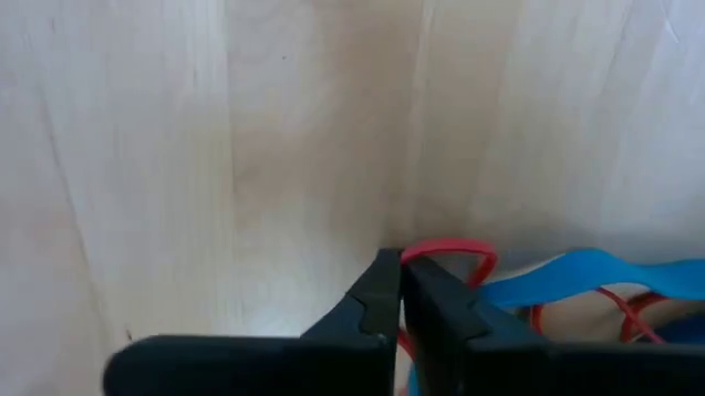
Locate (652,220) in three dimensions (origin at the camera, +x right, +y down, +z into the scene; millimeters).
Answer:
(91, 7, 107)

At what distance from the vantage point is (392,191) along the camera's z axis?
10.3 centimetres

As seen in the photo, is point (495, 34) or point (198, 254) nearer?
point (495, 34)

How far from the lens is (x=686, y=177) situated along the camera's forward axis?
0.333ft

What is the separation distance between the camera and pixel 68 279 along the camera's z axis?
11.7cm

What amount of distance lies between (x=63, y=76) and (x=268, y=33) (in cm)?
5.4

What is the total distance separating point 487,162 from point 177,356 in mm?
89

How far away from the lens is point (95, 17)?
8.5 centimetres

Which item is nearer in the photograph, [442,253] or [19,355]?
[442,253]

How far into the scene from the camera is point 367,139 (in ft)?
0.319

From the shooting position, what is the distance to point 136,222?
0.108 metres

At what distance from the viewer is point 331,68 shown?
0.090 meters

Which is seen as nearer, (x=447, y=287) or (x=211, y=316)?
(x=447, y=287)

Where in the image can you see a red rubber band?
(448, 256)

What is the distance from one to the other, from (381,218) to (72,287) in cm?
10.4

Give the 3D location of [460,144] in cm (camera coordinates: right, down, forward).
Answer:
(3.0, -1.5, 9.8)

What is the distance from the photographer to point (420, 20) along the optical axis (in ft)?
0.279

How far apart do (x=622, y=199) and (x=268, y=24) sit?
4.33 inches
